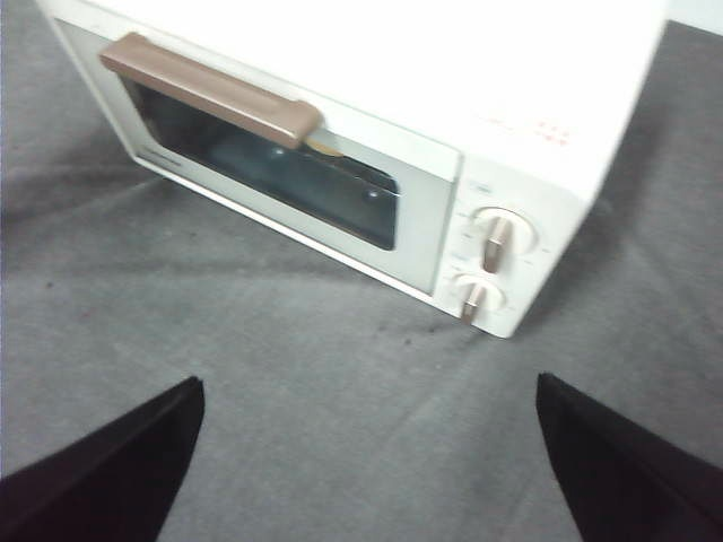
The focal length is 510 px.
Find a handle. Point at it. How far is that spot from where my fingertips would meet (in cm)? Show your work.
Where the fingertips would meet: at (374, 391), depth ≈ 12.3 cm
Handle: at (285, 121), depth ≈ 27.1 cm
Forward = object depth - fingertip depth = 27.1 - 12.3 = 14.8 cm
Right of the fingertips ≈ -4.6 cm
Down from the fingertips ≈ -10.8 cm
Straight-line distance = √(forward² + right² + down²) = √(14.8² + (-4.6)² + (-10.8)²) = 18.9 cm
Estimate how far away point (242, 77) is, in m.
0.29
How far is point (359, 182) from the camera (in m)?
0.32
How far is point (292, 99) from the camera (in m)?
0.28
